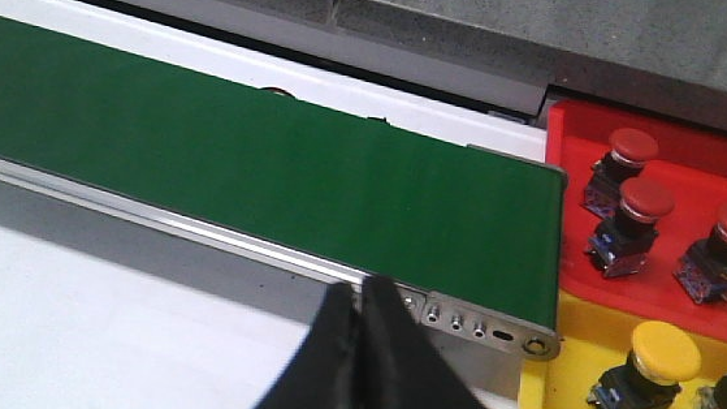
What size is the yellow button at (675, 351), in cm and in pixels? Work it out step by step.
Real size ≈ 3.6 cm
Edges: (634, 351), (699, 351)
Size in the image = 699 − 634 = 65 px
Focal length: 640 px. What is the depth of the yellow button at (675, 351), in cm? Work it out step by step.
Depth = focal length × real size ÷ size in the image = 640 × 3.6 ÷ 65 = 35.4 cm
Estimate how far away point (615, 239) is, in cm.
48.3
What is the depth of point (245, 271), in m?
0.469
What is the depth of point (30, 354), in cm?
39.9
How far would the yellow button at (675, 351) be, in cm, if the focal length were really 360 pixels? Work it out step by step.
Depth = focal length × real size ÷ size in the image = 360 × 3.6 ÷ 65 = 19.9 cm
